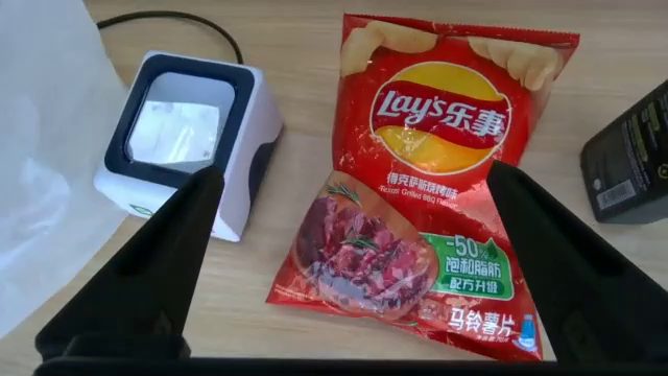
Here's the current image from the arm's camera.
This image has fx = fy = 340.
The distance from the camera to the spot at pixel (x=467, y=64) is 223 mm.
In camera coordinates, the spot at pixel (x=499, y=81) has a depth of 219 mm.
The spot at pixel (x=396, y=32) lies at roughly 233 mm from the camera.
In the real scene, the spot at pixel (x=467, y=64) and the spot at pixel (x=499, y=81) are separated by 24 mm, point to point.
